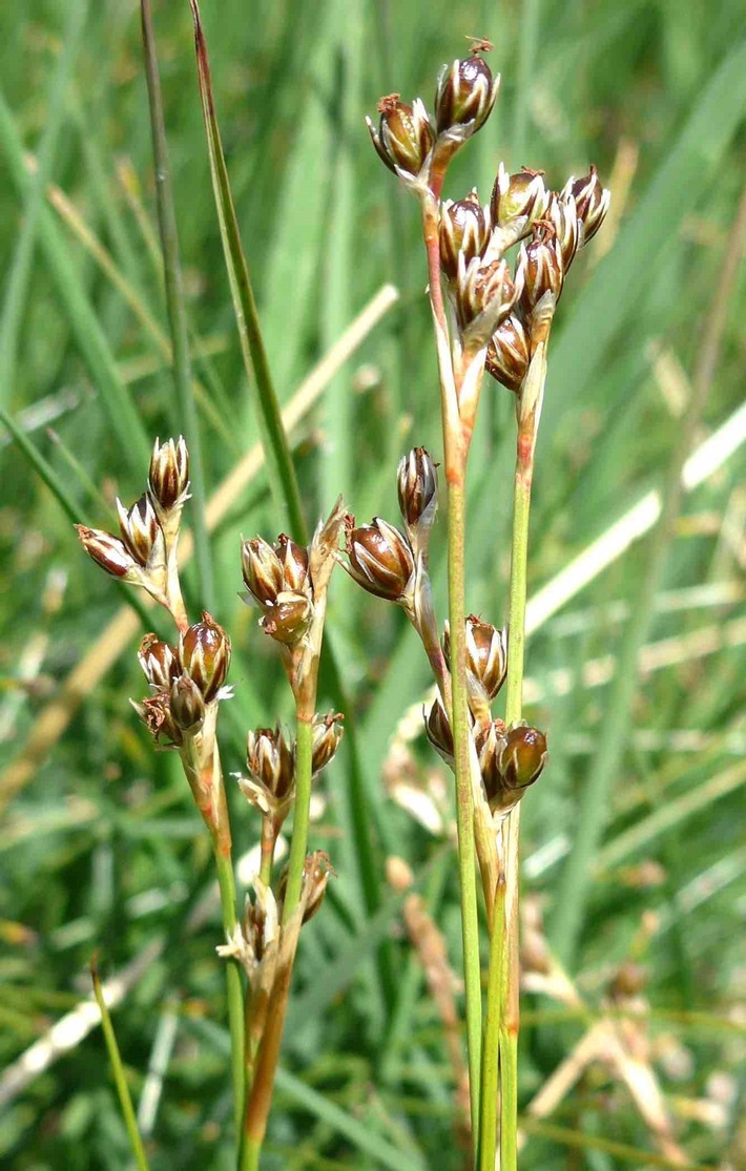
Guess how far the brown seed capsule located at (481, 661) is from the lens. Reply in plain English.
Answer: Close to 85 millimetres.
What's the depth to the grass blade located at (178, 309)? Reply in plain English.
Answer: Roughly 103 millimetres from the viewpoint.
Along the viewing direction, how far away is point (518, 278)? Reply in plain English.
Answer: Roughly 84 millimetres.
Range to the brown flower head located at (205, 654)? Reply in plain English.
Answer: About 84 millimetres.
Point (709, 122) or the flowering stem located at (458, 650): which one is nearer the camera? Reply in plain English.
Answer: Closer: the flowering stem located at (458, 650)
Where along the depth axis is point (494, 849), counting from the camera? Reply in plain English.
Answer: It's roughly 82 millimetres from the lens.
